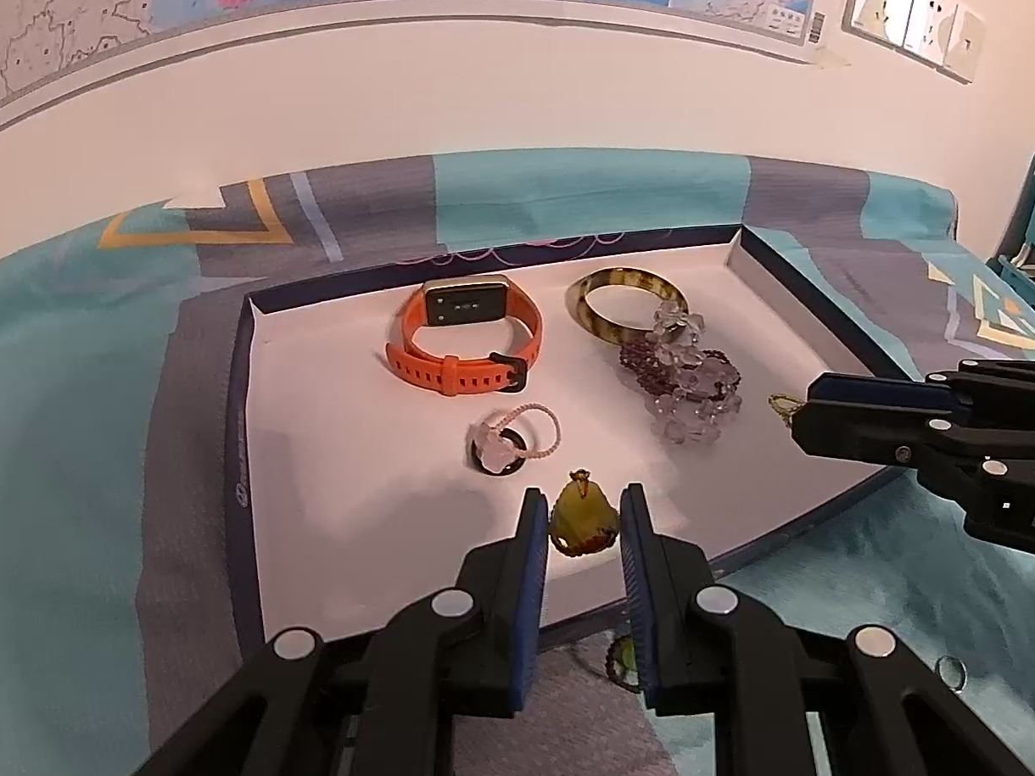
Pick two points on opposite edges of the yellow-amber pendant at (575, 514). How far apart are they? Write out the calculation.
Real span ≈ 1.7 cm
Endpoints: (560, 493), (600, 550)
Apparent span = √((600 - 560)² + (550 - 493)²) = 70 px
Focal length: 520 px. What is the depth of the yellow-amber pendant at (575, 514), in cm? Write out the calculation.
Depth = focal length × real span / apparent span = 520 × 1.7 / 70 = 12.6 cm
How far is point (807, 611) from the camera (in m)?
0.17
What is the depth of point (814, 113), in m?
0.40
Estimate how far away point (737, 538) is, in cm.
19.1
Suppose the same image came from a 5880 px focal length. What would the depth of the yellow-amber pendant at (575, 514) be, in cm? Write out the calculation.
Depth = focal length × real span / apparent span = 5880 × 1.7 / 70 = 142.8 cm
